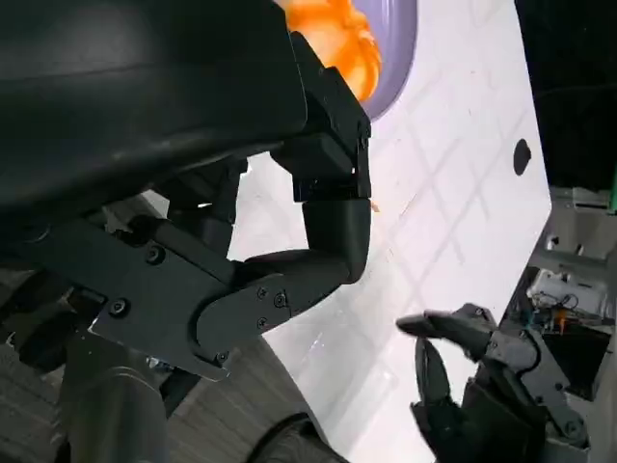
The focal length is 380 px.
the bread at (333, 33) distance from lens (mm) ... 251
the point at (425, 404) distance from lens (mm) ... 257
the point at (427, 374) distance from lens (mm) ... 259
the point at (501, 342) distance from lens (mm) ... 233
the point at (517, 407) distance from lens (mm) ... 229
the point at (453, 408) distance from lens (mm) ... 255
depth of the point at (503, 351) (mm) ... 232
